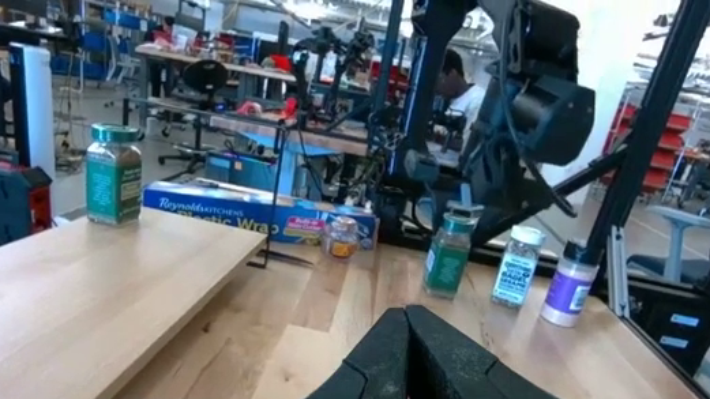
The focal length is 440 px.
Physically, the green-lidded spice jar at <113, 161> is about 106 millimeters in length.
Between the green-lidded spice jar at <113, 161> and the white lid at <525, 233>, the lens is nearest to the green-lidded spice jar.
